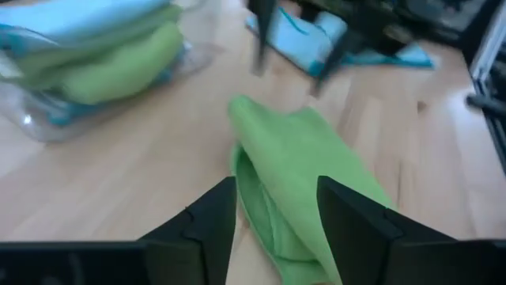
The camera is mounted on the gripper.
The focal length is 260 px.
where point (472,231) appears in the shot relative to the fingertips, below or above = below
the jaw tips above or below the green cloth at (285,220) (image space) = above
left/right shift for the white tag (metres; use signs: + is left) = +0.19
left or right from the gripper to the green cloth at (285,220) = right
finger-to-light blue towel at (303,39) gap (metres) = 0.36
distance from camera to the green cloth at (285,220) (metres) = 0.19
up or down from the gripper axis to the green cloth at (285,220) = down
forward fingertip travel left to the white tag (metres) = 0.10
